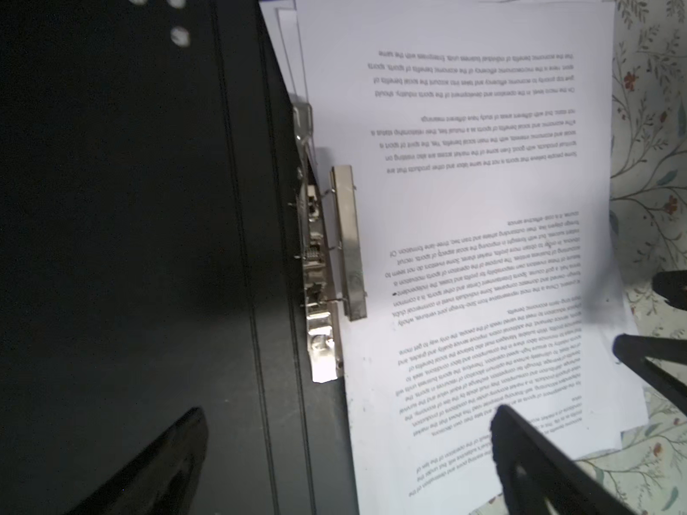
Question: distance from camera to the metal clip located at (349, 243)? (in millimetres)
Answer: Depth: 154 mm.

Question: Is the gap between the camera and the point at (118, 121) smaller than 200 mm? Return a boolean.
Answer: True

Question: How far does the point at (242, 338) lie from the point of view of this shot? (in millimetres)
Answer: It's about 149 mm away.

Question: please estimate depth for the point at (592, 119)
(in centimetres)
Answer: Maybe 20.2 cm.

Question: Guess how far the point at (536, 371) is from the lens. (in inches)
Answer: 8.1 in.

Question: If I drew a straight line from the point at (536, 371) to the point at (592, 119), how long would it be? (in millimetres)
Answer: roughly 172 mm

